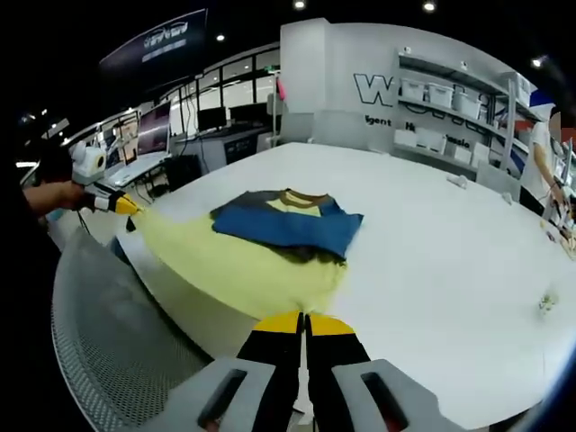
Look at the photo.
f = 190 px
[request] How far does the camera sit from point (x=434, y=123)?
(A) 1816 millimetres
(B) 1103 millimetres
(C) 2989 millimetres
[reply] (A)
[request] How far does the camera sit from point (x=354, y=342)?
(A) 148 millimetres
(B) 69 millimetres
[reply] (B)
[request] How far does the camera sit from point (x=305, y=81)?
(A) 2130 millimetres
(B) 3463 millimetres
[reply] (A)
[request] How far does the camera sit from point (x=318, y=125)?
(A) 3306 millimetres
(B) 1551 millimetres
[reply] (B)
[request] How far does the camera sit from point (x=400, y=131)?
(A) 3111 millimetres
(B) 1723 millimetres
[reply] (B)
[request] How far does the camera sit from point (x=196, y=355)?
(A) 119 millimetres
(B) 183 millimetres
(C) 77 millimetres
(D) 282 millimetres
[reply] (B)
